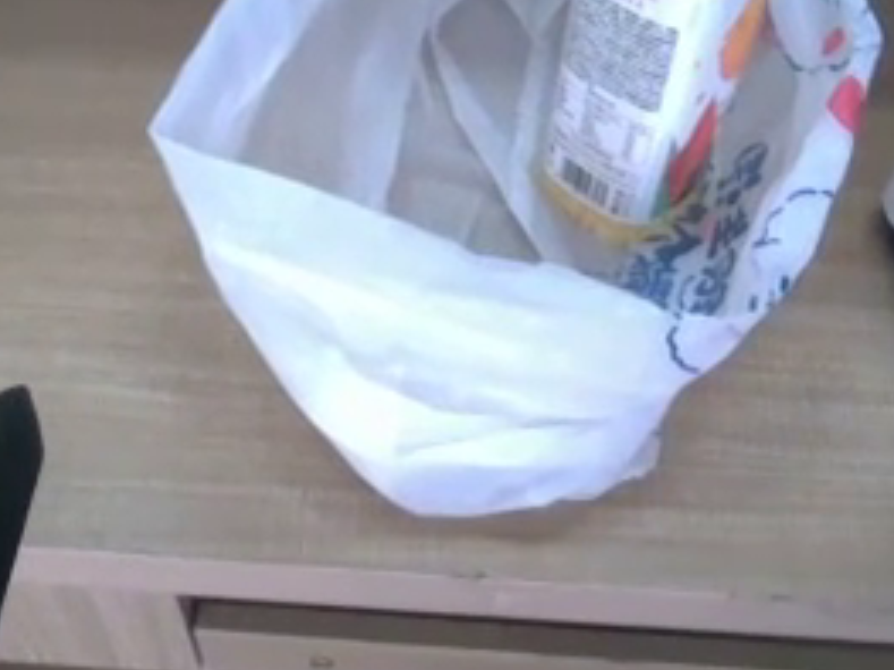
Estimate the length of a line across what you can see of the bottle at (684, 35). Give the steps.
Actual span: about 7.0 cm
Edges: (572, 8), (753, 53)
Apparent span = sqrt((753 - 572)^2 + (53 - 8)^2) = 187 px
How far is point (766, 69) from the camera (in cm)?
48.2
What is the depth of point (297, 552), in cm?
39.6
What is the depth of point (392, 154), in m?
0.487
